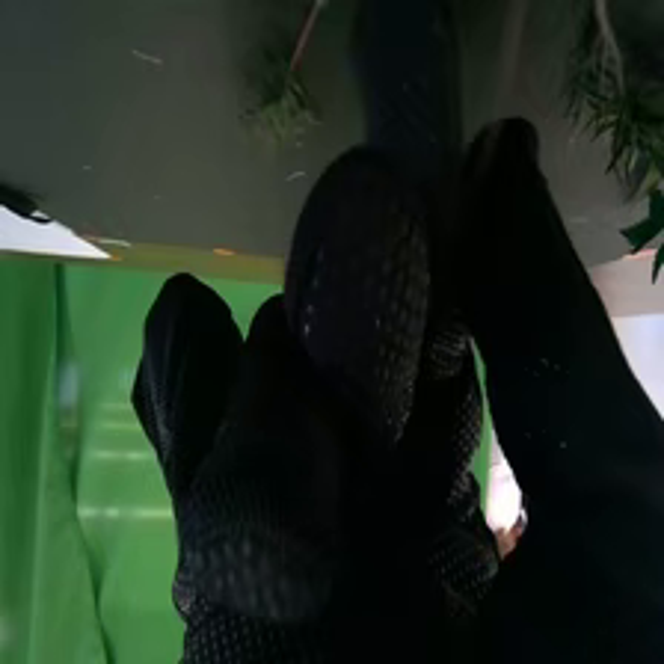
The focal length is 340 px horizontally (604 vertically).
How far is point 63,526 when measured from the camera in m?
1.17

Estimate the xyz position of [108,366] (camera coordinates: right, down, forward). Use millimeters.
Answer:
(-802, 72, 1174)

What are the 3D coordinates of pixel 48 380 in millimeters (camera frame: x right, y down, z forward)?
(-1007, 102, 1167)

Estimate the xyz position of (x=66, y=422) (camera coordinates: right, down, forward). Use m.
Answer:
(-0.940, 0.183, 1.161)

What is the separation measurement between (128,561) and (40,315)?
0.58 meters

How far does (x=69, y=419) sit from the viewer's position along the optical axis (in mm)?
1160

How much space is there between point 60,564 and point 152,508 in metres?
0.32

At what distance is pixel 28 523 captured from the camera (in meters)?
1.15

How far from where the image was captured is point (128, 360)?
1.18 metres

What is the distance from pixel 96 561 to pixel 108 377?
1.238 ft

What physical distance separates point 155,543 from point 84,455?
300 millimetres

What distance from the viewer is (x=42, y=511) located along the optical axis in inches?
45.50

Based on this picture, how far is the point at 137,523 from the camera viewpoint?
1205mm

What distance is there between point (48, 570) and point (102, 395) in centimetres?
38.8

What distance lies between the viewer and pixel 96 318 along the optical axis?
1167 mm

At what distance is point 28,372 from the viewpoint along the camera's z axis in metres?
1.14

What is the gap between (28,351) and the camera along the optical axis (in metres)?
1.14
